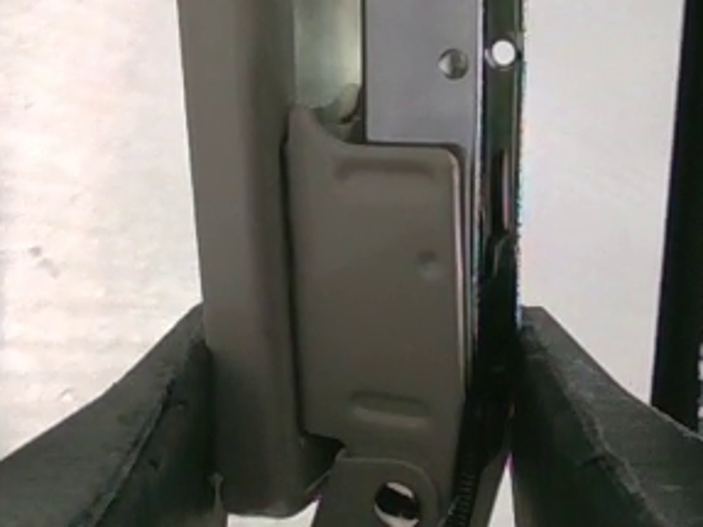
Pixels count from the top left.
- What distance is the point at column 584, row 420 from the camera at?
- 9.8 centimeters.
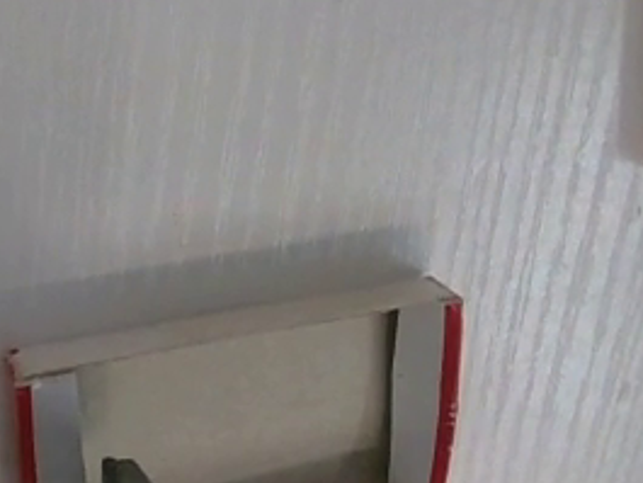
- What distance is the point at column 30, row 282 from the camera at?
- 14.0 centimeters.
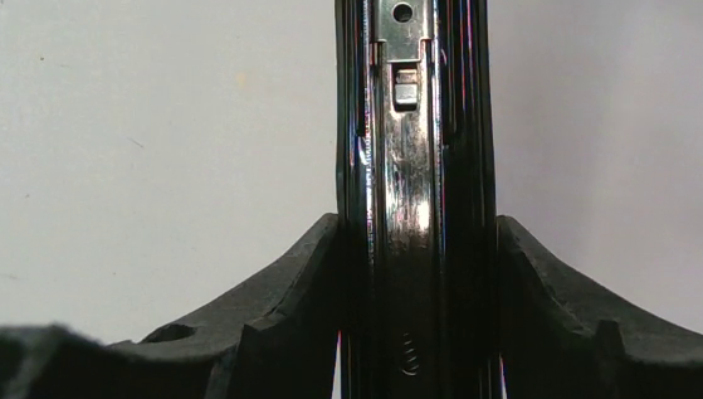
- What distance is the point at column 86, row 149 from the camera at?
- 19.0 centimeters.
